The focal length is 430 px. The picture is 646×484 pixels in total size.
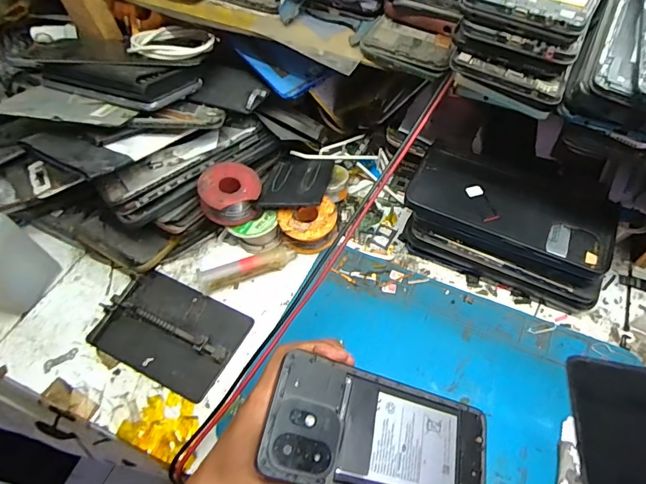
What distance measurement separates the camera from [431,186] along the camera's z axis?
360 mm

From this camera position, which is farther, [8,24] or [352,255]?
[8,24]

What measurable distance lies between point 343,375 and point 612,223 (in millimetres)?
248

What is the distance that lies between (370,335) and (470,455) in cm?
12.1

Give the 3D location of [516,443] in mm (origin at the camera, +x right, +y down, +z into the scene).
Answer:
(146, 151, 304)

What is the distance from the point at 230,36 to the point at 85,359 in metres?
0.311

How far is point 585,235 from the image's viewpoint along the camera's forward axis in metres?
0.327

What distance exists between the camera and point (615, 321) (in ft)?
1.142

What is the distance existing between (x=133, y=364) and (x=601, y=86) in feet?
1.276

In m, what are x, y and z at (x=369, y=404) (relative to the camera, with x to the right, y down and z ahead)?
(0.032, 0.108, 0.281)

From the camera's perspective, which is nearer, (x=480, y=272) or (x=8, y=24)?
(x=480, y=272)

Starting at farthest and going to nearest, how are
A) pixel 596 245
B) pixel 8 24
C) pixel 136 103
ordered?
pixel 8 24
pixel 136 103
pixel 596 245

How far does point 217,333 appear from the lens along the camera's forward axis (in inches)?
14.88

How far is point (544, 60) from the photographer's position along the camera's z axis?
9.65 inches

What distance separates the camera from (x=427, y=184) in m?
0.361

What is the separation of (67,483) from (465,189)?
135.3 centimetres

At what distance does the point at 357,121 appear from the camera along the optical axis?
0.477m

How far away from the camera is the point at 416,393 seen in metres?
0.298

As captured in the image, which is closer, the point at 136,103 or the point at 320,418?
the point at 320,418

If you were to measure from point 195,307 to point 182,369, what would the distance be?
56 millimetres

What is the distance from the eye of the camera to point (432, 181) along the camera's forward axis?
36.3 cm

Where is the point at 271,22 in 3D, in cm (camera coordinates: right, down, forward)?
(-4.0, -18.4, 37.7)

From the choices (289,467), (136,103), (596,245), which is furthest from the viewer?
(136,103)
